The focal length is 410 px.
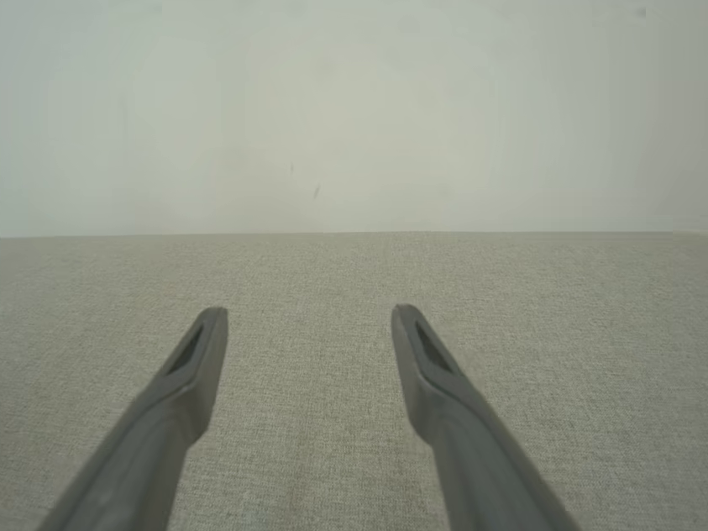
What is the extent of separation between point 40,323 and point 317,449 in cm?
24.5

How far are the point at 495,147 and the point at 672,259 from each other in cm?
27.0

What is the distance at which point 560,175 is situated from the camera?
1.953 ft

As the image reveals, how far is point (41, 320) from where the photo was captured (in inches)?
11.67

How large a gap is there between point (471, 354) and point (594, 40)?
0.470 metres

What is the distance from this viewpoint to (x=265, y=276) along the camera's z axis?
1.191 feet

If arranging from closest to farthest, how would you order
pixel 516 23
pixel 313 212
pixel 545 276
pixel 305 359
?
pixel 305 359
pixel 545 276
pixel 516 23
pixel 313 212

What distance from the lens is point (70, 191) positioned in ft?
2.217

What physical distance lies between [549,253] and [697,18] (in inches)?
14.23

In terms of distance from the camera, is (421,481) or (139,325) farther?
(139,325)

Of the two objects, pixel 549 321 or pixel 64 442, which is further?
pixel 549 321

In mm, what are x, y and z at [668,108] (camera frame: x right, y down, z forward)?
(392, -194, 550)

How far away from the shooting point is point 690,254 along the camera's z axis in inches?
15.80

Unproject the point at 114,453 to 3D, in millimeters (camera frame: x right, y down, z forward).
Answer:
(-40, 31, 63)

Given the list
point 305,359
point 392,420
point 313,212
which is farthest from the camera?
point 313,212

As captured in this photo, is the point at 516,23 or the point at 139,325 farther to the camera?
the point at 516,23

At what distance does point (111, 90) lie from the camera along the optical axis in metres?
0.608

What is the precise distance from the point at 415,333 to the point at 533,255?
0.332 m

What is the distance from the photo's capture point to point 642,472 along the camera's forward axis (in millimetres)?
190

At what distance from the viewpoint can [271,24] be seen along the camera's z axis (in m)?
0.556

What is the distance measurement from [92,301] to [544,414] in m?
0.337

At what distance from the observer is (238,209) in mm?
660

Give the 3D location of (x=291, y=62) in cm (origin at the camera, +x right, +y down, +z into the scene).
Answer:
(-8.3, -26.8, 57.3)
